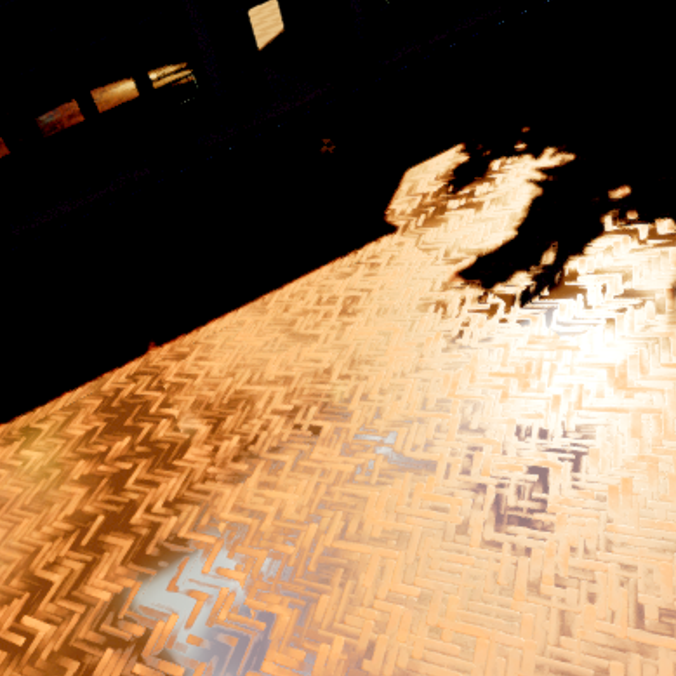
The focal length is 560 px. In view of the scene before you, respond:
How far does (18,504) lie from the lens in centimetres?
569

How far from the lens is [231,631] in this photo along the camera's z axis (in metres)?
4.05

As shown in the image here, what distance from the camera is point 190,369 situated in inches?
275

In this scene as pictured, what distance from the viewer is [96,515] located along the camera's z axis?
5.32 m

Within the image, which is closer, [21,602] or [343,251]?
[21,602]

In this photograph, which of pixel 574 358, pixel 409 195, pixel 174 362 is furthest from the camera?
pixel 409 195

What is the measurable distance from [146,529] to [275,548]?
54.7 inches

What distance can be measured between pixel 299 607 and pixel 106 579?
1.91 m

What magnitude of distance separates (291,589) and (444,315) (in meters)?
3.64

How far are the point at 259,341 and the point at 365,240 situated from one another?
7.99 ft

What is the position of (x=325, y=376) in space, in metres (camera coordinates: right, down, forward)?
(-0.17, 0.46, 6.26)

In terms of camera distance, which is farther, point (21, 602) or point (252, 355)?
point (252, 355)

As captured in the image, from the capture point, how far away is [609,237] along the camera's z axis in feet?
23.3

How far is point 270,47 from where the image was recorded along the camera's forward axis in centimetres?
2225

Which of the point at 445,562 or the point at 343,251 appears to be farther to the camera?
the point at 343,251

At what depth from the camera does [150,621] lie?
13.9 ft

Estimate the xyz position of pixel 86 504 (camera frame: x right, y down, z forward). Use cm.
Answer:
(-269, 177, 547)

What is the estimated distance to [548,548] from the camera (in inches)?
163

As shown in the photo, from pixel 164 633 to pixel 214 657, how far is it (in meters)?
0.53

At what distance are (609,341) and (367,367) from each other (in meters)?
2.33

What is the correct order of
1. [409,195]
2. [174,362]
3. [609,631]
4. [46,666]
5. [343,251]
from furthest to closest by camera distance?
[409,195] → [343,251] → [174,362] → [46,666] → [609,631]

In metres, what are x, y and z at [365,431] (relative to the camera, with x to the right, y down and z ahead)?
(0.25, 0.94, 5.45)

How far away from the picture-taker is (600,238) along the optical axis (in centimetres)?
711
